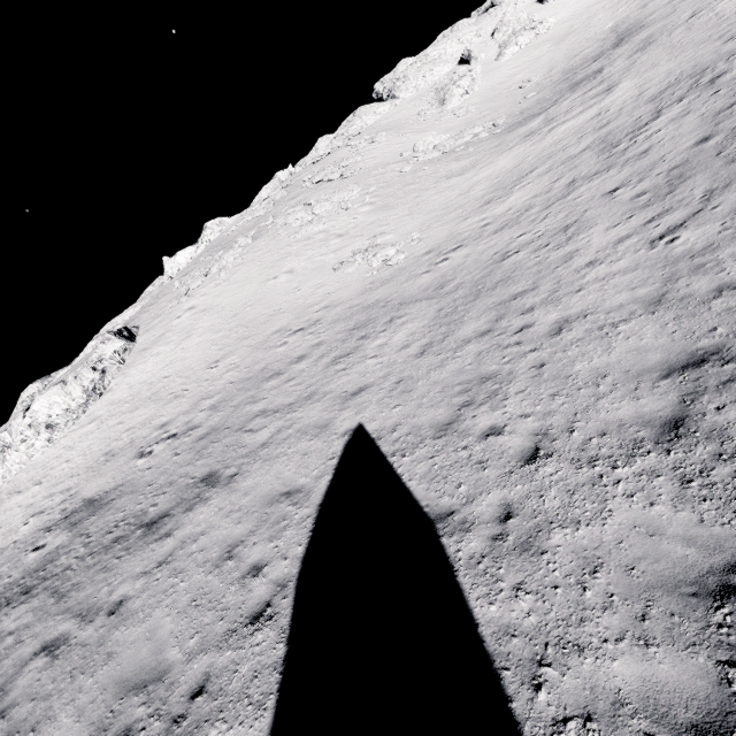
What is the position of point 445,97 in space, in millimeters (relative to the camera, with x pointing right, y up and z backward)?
(10646, 37142, -50469)

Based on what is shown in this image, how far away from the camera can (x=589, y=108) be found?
957 inches

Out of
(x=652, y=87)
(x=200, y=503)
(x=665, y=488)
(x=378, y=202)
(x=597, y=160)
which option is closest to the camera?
(x=665, y=488)

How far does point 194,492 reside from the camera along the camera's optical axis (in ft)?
38.0

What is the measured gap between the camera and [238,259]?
31047 mm

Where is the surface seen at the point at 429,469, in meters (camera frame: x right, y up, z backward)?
(1.32, -2.18, -7.88)

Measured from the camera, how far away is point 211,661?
6449 mm

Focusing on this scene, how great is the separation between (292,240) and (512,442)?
26496mm

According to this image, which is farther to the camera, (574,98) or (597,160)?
(574,98)

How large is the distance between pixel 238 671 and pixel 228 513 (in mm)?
4271

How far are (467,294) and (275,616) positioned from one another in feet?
38.4

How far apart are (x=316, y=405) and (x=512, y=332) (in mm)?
6655

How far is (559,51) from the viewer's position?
48.2 meters

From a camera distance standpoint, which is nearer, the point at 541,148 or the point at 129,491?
the point at 129,491

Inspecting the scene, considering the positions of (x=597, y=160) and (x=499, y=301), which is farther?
(x=597, y=160)

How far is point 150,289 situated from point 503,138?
126ft

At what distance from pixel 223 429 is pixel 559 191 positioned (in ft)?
59.5

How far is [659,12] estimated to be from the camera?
37.0 metres

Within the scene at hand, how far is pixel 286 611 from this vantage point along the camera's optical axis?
6.62 metres

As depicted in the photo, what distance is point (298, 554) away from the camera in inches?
300

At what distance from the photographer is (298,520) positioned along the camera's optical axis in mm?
8484

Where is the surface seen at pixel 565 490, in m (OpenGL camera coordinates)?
(3.25, -2.02, -6.07)

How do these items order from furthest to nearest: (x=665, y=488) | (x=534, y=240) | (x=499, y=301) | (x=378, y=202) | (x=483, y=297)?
(x=378, y=202) → (x=534, y=240) → (x=483, y=297) → (x=499, y=301) → (x=665, y=488)
